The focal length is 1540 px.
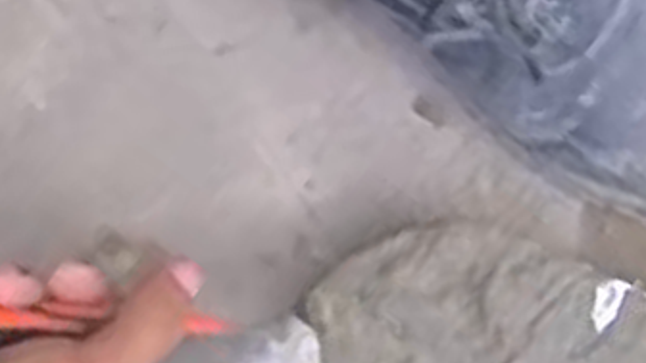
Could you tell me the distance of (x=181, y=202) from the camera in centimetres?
66.3

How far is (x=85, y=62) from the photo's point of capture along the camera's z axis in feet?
2.20

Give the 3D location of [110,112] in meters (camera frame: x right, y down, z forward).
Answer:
(-0.090, -0.030, 0.668)

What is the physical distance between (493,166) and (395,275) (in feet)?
0.30

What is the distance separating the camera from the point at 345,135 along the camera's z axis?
658mm

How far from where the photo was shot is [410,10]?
582 mm

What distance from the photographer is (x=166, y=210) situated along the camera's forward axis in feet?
2.17

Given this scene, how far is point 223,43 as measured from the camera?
66.7cm

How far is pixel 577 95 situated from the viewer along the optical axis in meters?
0.59

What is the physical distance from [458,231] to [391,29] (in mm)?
114

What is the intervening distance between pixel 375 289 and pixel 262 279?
8.8cm

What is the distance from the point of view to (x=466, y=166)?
25.54 inches

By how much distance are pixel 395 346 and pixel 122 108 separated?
169 millimetres

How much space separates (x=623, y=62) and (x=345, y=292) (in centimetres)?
13.9

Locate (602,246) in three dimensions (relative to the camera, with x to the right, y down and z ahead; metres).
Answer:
(0.118, 0.028, 0.640)

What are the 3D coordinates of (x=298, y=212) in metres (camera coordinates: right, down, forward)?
(-0.010, 0.013, 0.658)

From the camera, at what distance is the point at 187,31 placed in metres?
0.67
